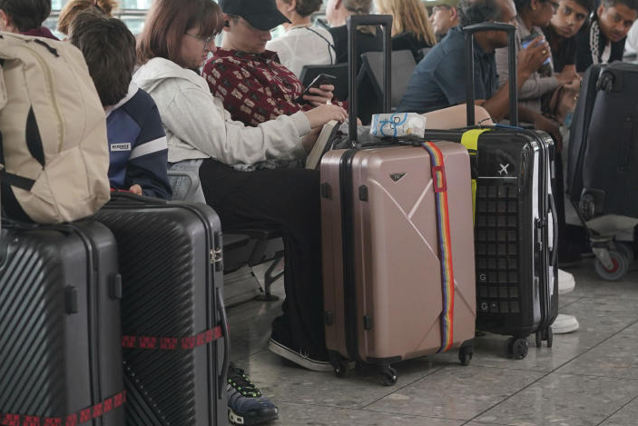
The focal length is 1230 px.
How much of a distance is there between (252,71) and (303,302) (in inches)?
30.6

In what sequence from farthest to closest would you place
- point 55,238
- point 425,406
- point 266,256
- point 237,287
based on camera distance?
point 237,287, point 266,256, point 425,406, point 55,238

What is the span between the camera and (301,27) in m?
5.16

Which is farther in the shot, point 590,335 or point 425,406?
point 590,335

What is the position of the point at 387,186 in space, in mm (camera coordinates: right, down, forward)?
(194, -75, 3511)

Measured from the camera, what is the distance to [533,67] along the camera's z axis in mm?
5252

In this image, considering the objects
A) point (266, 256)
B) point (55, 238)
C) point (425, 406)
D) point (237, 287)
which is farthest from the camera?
point (237, 287)

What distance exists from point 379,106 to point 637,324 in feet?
4.73

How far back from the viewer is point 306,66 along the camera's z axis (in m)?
4.62

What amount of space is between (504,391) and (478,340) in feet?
2.04

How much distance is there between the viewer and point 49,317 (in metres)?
2.23

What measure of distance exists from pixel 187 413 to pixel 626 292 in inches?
112

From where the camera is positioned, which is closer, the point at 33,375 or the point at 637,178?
the point at 33,375

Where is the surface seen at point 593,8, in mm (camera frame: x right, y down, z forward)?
(1328, -991, 6045)

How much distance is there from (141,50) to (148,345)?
4.49 feet

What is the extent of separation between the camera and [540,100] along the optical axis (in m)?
5.67

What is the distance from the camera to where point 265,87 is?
397cm

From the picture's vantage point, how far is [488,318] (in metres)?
3.98

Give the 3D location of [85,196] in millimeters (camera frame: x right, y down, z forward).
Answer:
(-457, -31, 2390)

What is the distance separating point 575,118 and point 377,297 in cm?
183

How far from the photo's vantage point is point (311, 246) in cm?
369

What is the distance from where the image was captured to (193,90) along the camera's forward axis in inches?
141
